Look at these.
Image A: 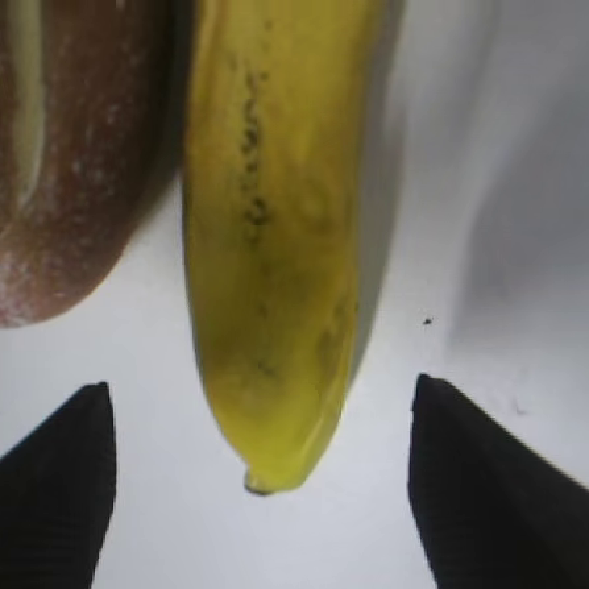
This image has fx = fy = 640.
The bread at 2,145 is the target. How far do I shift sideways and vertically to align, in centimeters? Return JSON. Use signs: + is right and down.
{"right_cm": -4.2, "down_cm": -5.1}
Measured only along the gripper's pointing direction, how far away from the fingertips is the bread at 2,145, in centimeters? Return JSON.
{"estimate_cm": 0.7}
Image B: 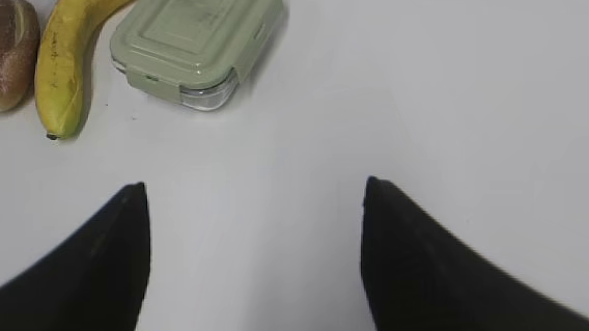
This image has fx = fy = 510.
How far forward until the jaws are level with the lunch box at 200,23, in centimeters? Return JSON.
{"estimate_cm": 29.2}
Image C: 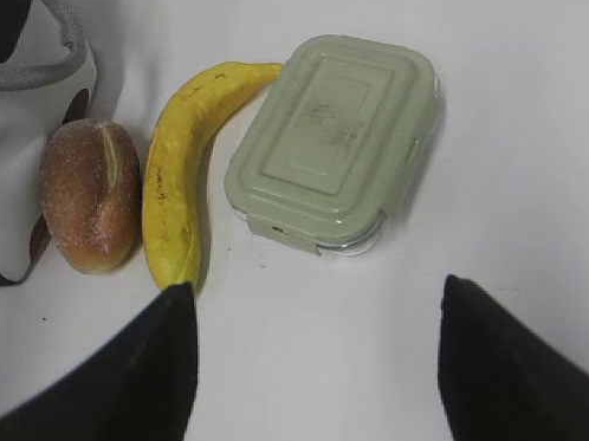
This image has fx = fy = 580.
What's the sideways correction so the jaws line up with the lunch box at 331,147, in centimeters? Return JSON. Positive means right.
{"right_cm": 1.3}
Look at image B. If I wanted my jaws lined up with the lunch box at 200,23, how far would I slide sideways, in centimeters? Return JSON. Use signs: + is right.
{"right_cm": -3.7}
